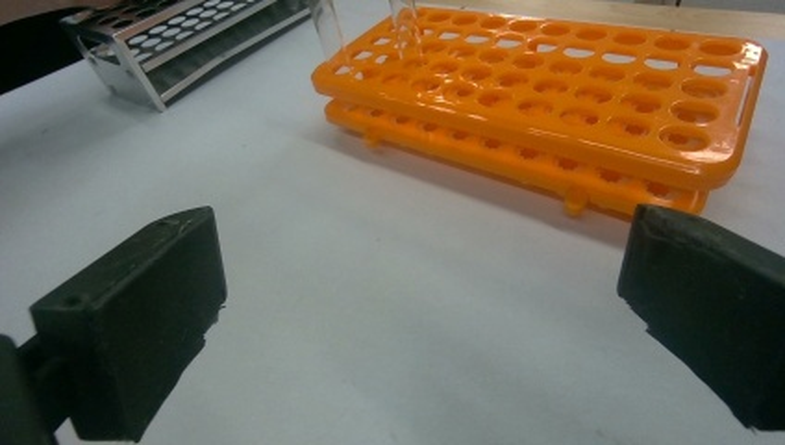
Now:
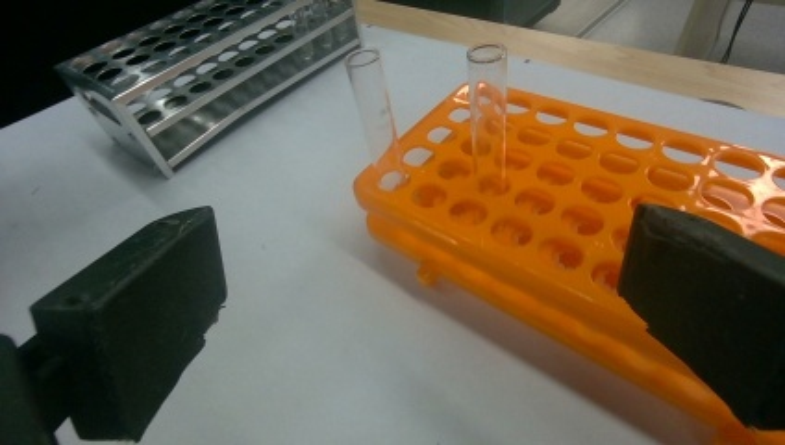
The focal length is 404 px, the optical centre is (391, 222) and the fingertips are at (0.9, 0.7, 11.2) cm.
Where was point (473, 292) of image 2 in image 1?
[406, 145]
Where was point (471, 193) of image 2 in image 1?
[399, 69]
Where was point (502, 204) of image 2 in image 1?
[421, 71]
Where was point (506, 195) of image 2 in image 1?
[424, 66]
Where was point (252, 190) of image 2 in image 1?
[234, 111]
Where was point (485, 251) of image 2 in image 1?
[407, 97]
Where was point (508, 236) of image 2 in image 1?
[422, 86]
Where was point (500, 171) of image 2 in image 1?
[420, 54]
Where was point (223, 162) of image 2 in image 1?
[208, 96]
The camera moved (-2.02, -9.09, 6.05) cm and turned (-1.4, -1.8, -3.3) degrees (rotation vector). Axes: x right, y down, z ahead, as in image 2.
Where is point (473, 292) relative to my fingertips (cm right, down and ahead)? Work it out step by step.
Same point in image 1: (406, 145)
Lens distortion: small
With the camera's turn undone = (406, 145) rotated by (1.4, 1.8, 3.3) degrees = (424, 136)
Disparity in y = 136 − 292 = -156 px
Pixels from centre = 136 − 222 = -86 px
Depth = (focal length × move down − pixels from centre × move ahead) / disparity = (404 × (-9.09) − (-86) × 6.05) / (-156) = (-3672.36 − (-520.3)) / (-156) = -3152.06 / (-156) = 20.2 cm
Right of the camera = (x − centre x) × depth / focal length = (473 − 391) × 20.2 / 404 = 4.1 cm
Down from the camera = (y − centre y) × depth / focal length = (292 − 222) × 20.2 / 404 = 3.5 cm
From the fingertips = (right, down, depth) − fingertips = (4.1, 3.5, 20.2) − (0.9, 0.7, 11.2) = (3.2, 2.8, 9.0) cm
Between the fingers? no
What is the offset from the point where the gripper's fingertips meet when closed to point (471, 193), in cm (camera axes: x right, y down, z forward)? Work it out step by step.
Same point in image 1: (399, 69)
Lens distortion: small
With the camera's turn undone = (399, 69) rotated by (1.4, 1.8, 3.3) degrees = (421, 58)
Disparity in y = 58 − 193 = -135 px
Pixels from centre = 58 − 222 = -164 px
Depth = (focal length × move down − pixels from centre × move ahead) / disparity = (404 × (-9.09) − (-164) × 6.05) / (-135) = (-3672.36 − (-992.2)) / (-135) = -2680.16 / (-135) = 19.9 cm
Right of the camera = (x − centre x) × depth / focal length = (471 − 391) × 19.9 / 404 = 3.9 cm
Down from the camera = (y − centre y) × depth / focal length = (193 − 222) × 19.9 / 404 = -1.4 cm
From the fingertips = (right, down, depth) − fingertips = (3.9, -1.4, 19.9) − (0.9, 0.7, 11.2) = (3.0, -2.1, 8.7) cm
Between the fingers? no
